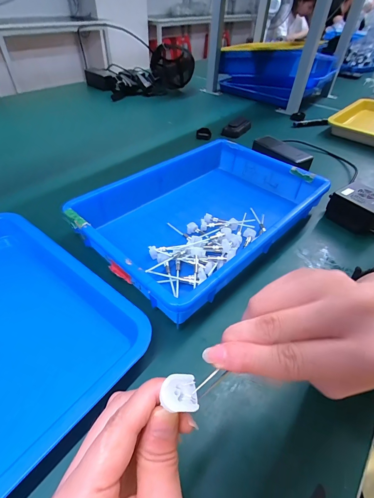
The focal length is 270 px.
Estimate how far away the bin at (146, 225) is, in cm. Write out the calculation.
Endpoints: (152, 306), (306, 171)
Physical span ≈ 33.4 cm
Span in the image = √((306 - 152)² + (306 - 171)²) = 205 px
Depth = focal length · physical span / span in the image = 270 · 33.4 / 205 = 44.0 cm
